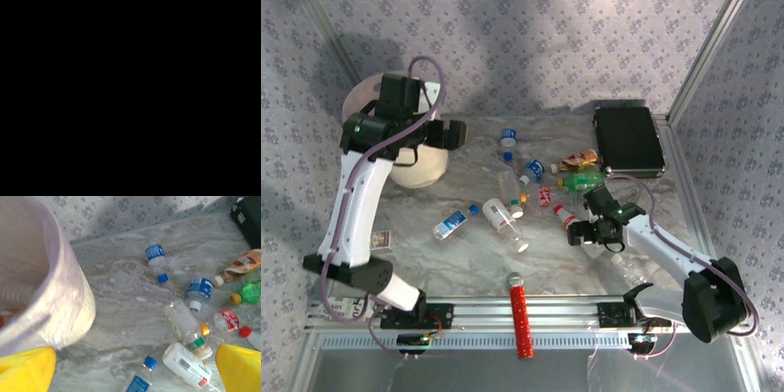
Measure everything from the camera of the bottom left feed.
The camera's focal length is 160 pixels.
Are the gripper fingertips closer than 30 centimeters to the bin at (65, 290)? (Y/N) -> Y.
